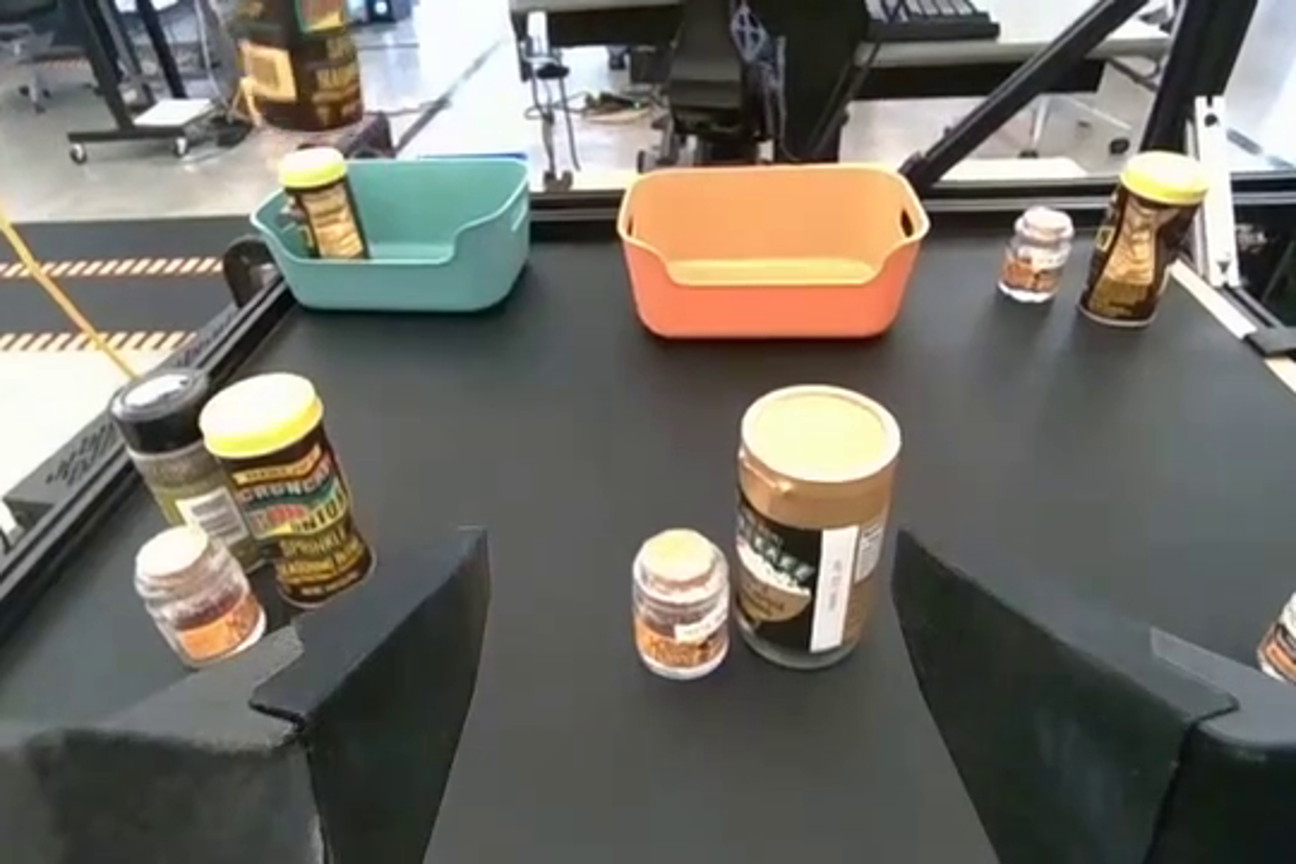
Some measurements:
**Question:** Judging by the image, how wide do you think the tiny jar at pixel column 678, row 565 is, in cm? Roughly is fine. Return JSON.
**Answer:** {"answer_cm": 4}

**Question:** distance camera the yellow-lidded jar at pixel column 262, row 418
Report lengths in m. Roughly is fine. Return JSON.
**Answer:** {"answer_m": 0.34}

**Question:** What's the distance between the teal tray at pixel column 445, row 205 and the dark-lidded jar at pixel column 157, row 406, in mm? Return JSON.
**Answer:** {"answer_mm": 397}

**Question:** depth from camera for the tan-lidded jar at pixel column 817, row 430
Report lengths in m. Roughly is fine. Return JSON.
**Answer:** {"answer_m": 0.30}

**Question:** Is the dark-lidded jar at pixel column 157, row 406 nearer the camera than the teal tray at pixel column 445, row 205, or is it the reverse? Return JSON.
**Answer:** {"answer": "dark-lidded jar"}

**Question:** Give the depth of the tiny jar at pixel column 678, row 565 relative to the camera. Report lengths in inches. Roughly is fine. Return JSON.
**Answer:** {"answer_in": 13}

